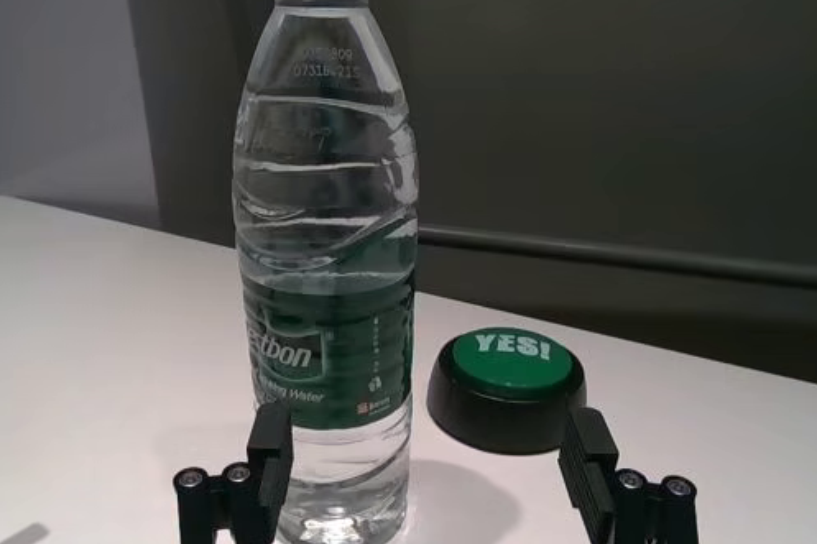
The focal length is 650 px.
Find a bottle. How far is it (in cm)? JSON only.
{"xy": [324, 160], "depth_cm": 19.2}
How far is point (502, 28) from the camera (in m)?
0.799
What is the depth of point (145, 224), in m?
0.654
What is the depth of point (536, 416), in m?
0.330
